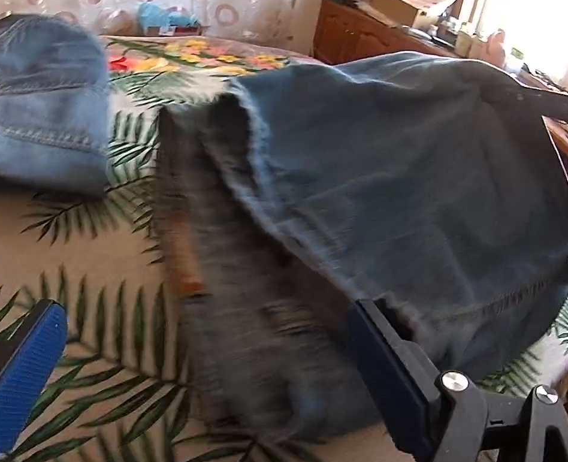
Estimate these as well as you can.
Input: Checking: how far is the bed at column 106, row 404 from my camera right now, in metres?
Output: 0.142 m.
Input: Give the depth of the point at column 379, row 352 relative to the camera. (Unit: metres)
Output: 0.090 m.
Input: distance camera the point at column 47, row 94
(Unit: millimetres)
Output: 224 mm.
